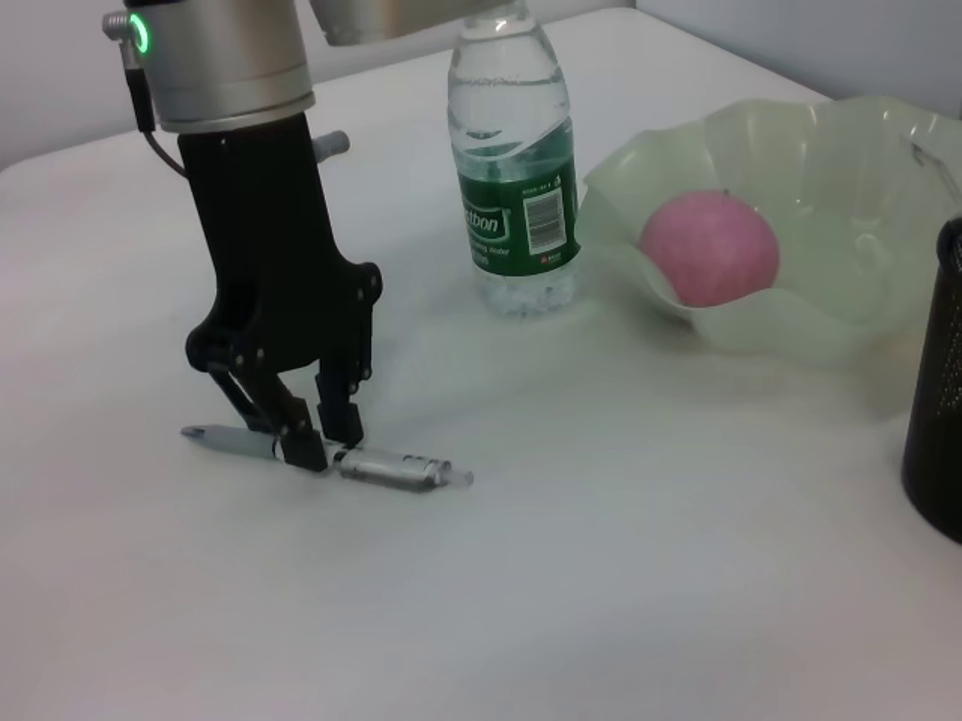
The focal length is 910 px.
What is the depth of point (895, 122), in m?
0.492
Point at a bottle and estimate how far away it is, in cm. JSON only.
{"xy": [511, 167], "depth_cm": 43.1}
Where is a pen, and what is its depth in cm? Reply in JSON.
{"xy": [393, 473], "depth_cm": 39.3}
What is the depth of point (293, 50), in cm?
31.9
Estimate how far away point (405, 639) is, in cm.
33.1
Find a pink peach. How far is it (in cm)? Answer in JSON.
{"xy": [710, 248], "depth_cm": 42.2}
